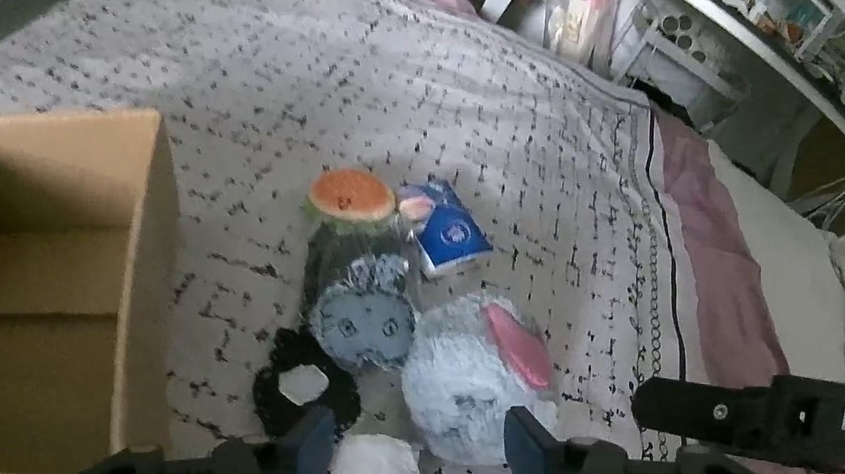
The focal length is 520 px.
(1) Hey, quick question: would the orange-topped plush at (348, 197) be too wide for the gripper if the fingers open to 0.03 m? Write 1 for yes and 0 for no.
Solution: 1
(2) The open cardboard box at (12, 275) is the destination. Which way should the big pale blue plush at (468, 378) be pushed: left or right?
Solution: left
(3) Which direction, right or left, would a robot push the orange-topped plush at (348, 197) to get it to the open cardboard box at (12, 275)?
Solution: left
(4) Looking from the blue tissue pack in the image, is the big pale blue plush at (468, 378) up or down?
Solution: down
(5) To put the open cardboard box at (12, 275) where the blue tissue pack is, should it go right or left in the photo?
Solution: right
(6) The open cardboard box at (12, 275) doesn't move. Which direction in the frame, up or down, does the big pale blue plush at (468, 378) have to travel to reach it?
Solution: up
